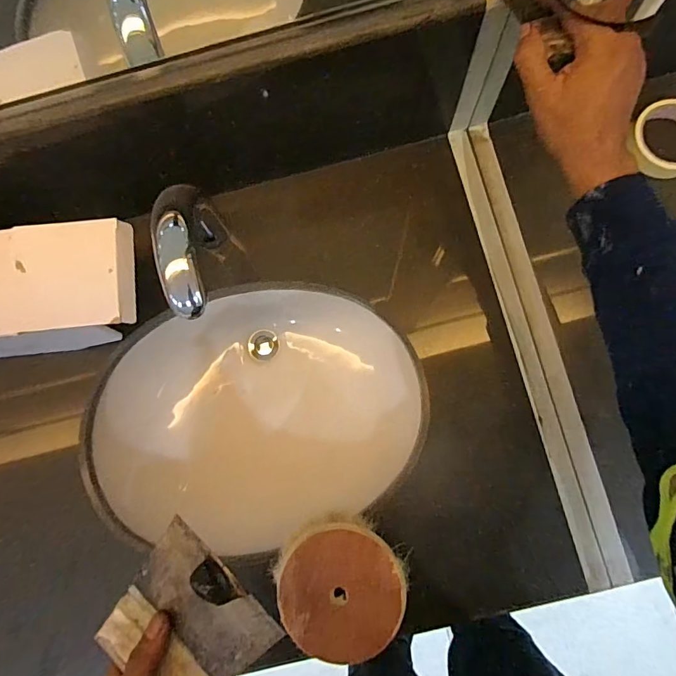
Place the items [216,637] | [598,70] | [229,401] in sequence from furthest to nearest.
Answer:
[229,401], [598,70], [216,637]

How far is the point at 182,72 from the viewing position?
533mm

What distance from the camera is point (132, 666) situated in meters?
0.307

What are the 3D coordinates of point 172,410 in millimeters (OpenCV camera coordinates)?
(-262, 115, 718)

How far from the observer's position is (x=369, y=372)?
0.768 metres

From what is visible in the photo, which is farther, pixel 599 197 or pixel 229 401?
pixel 229 401

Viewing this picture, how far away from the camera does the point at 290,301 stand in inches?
31.56

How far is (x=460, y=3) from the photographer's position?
0.416 meters

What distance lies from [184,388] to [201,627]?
0.463 meters

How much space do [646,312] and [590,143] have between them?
14.5 centimetres

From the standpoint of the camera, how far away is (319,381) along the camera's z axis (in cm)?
79.0

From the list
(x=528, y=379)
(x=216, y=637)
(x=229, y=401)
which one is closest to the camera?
(x=216, y=637)

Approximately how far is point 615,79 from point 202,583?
49.0 cm

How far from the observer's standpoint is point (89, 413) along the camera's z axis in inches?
23.23

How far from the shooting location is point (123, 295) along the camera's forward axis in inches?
19.75

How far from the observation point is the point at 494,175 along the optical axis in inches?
23.38

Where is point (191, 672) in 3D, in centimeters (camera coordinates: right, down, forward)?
(-10.1, 23.0, 31.5)

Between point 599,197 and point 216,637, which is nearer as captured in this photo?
point 216,637

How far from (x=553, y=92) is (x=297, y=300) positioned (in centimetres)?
51.2

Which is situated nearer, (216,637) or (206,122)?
(216,637)

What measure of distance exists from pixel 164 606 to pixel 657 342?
417 mm

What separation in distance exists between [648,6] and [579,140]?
0.099 m

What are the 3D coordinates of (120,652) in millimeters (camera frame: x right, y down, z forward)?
(-154, 222, 323)
